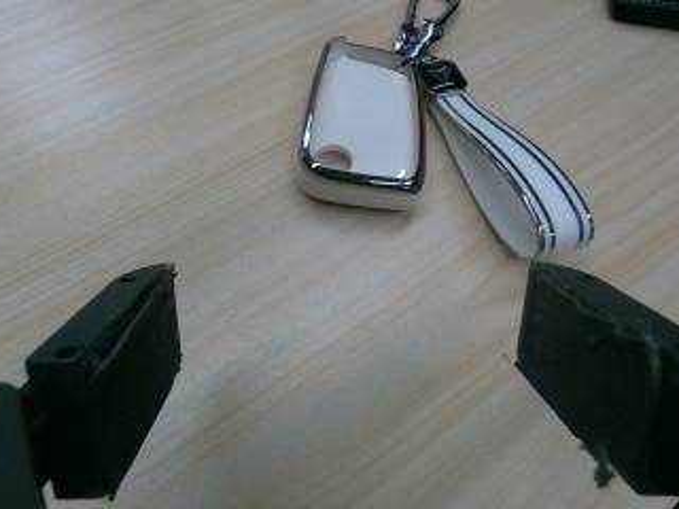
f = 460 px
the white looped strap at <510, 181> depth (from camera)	139 millimetres
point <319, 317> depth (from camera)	133 millimetres
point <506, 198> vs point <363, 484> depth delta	27 millimetres
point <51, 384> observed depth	59 millimetres
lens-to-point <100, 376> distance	63 millimetres
